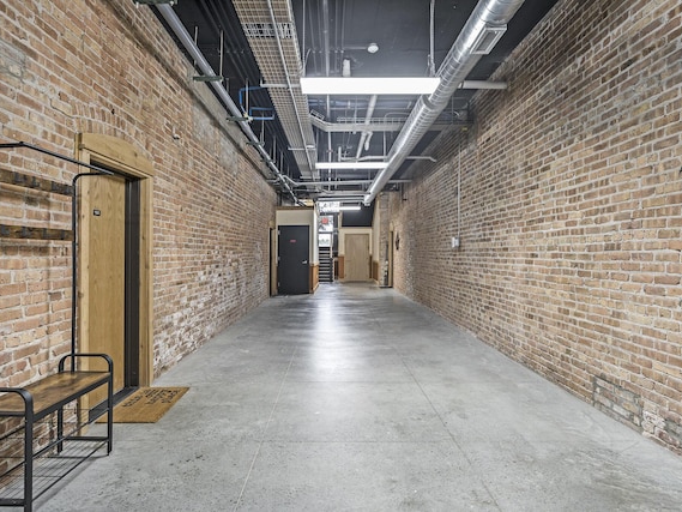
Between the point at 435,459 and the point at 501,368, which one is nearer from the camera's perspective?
the point at 435,459

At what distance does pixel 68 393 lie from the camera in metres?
1.85

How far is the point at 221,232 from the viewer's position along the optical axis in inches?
229

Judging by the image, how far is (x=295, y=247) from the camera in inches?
447

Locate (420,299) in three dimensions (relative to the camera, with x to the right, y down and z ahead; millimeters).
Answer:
(1882, 1030, 9084)

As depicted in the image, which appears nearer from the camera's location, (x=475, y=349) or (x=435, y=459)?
(x=435, y=459)

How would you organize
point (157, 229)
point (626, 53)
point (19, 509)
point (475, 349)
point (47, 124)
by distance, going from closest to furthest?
1. point (19, 509)
2. point (47, 124)
3. point (626, 53)
4. point (157, 229)
5. point (475, 349)

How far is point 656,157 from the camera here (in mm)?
2460

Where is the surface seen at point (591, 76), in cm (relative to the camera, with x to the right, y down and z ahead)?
(201, -144, 307)

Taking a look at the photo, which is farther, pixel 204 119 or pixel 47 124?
pixel 204 119

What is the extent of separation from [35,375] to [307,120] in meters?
4.60

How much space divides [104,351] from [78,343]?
67cm

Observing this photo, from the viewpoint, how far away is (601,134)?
9.71 feet

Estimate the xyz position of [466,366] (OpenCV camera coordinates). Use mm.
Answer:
(1340, 1177, 4068)

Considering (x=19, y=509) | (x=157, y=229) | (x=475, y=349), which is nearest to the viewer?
(x=19, y=509)

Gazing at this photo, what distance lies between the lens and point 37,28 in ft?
6.98

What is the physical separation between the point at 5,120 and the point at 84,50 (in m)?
0.97

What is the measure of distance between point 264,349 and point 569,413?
129 inches

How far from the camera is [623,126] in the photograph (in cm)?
272

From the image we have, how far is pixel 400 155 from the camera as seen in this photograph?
6810 mm

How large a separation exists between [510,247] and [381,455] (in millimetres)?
3122

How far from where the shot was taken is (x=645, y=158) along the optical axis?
2544 millimetres

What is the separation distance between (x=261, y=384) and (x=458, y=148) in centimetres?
496
